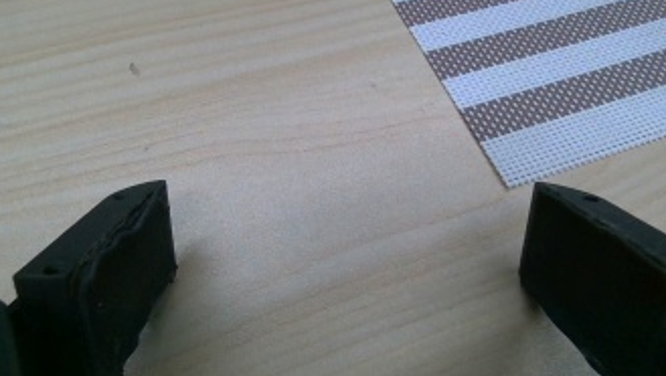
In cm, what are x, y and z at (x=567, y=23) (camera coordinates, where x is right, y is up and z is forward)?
(7.5, 5.3, 14.3)

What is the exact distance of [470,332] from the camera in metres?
0.097

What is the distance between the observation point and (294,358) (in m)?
0.093

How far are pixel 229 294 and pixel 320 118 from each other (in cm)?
5.3

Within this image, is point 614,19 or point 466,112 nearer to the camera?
point 466,112

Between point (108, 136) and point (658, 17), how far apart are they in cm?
17.4

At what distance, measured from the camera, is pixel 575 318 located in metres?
0.078

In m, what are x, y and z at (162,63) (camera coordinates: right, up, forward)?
(-0.051, 0.037, 0.129)

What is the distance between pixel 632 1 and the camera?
14.9cm

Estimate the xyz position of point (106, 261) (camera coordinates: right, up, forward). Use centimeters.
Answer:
(-3.4, -1.1, 6.5)

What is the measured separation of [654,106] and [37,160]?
0.171 metres

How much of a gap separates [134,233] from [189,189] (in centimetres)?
3.8

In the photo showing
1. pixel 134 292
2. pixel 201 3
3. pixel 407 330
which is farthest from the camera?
pixel 201 3

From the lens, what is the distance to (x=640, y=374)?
6.4cm

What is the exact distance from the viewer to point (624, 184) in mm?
116

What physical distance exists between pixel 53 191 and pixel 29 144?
0.057 ft

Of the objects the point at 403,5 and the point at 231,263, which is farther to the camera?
the point at 403,5

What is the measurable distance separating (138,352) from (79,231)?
0.037 metres

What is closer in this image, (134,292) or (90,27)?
(134,292)

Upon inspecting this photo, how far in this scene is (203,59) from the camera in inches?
5.11

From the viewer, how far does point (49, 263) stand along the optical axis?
60 mm

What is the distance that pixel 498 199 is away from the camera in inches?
4.43

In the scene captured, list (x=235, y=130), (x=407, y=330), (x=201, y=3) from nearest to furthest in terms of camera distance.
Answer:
(x=407, y=330)
(x=235, y=130)
(x=201, y=3)
